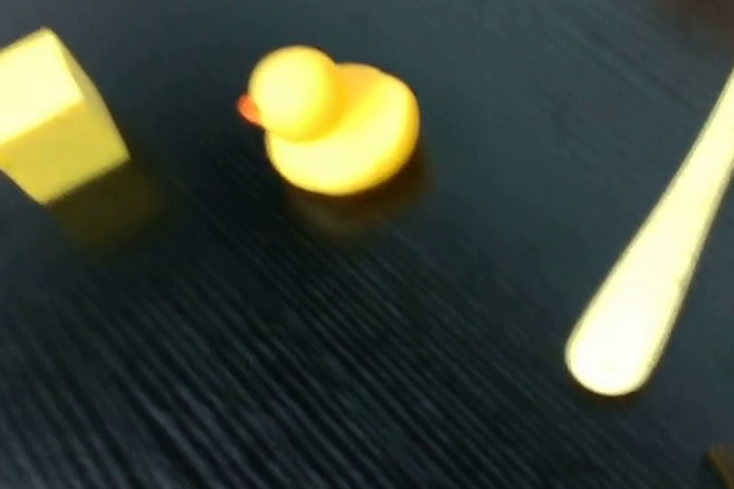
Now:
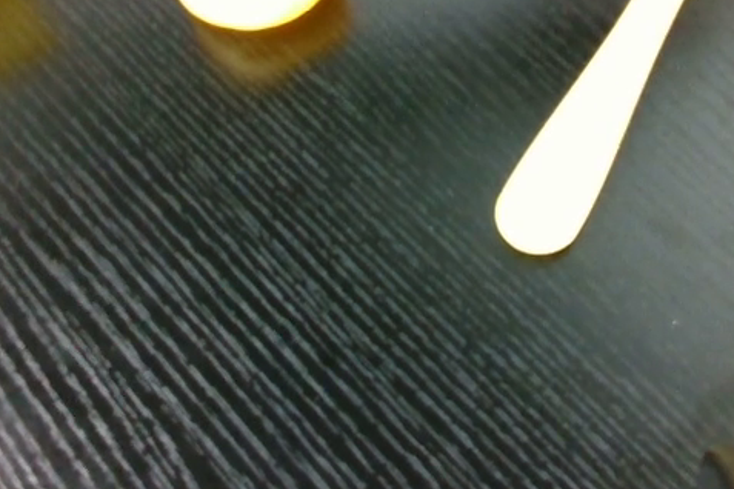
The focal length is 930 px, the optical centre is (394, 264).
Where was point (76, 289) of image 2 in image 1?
[178, 436]
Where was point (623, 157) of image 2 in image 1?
[690, 301]
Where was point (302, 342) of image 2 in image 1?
[385, 482]
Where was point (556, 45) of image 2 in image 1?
[621, 199]
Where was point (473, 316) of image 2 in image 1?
[549, 457]
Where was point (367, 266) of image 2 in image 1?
[446, 409]
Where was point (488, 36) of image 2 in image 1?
[555, 192]
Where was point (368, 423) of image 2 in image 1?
out of view
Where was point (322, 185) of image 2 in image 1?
[404, 333]
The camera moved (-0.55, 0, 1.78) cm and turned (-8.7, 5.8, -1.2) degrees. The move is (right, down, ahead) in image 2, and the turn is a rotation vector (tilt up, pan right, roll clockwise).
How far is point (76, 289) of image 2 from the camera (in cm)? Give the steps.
Match in image 1: (178, 436)
Lens distortion: small
Without the rotation = (178, 436) rotated by (8.7, -5.8, 1.2) degrees = (78, 290)
Parallax in x = 78 - 76 = 2 px, too small to triangulate
Depth ~ 25.4 cm
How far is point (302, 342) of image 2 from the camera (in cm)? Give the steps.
Match in image 1: (385, 482)
Lens distortion: small
Without the rotation = (385, 482) rotated by (8.7, -5.8, 1.2) degrees = (289, 337)
Parallax in x = 289 - 302 = -13 px
Pixels from centre = 289 - 394 = -105 px
Depth = (focal length * move right - pixels from centre * move ahead) / parallax = (930 * (-0.55) - (-105) * 1.78) / (-13) = (-511.5 - (-186.9)) / (-13) = -324.6 / (-13) = 25.0 cm
